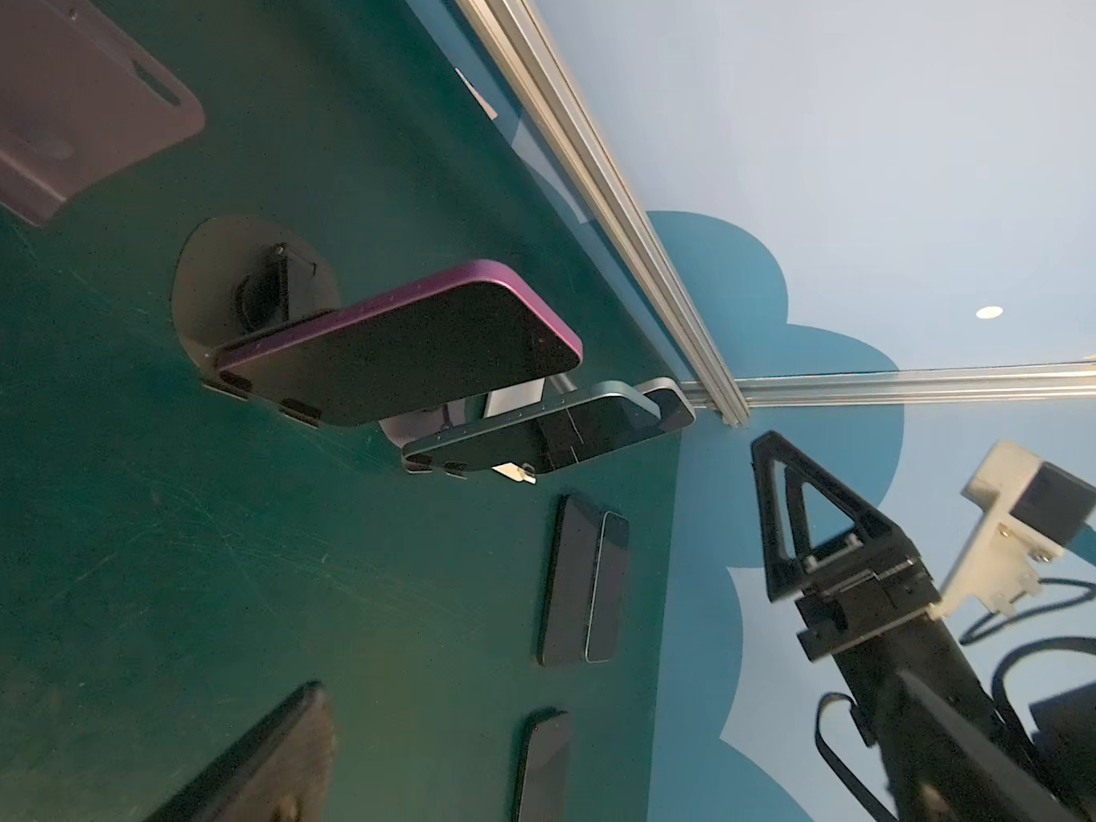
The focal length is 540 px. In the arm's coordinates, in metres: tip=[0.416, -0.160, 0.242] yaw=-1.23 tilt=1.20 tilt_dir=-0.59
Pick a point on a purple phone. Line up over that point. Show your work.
Purple phone: pixel (463, 334)
Going straight down, the gripper lands at: (17, 589)
Error right in the picture ≈ 0.067 m
Error up in the picture ≈ 0.084 m
Picture right, in the arm's axes = (cos(yaw), sin(yaw)) = (cos(-1.23), sin(-1.23)) = (0.334, -0.942)
Picture up, in the arm's axes = (-sin(yaw), cos(yaw)) = (0.942, 0.334)
Move = error right * picture right + error up * picture up = 0.067 * (0.334, -0.942) + 0.084 * (0.942, 0.334) = (0.102, -0.035) m
Target = tip + move = (0.416, -0.160) + (0.102, -0.035) = (0.518, -0.195) m
Distance to move = sqrt(0.102^2 + (-0.035)^2) = 0.108 m
Lined up already (within 0.02 m)? 0.108 >= 0.02, so no
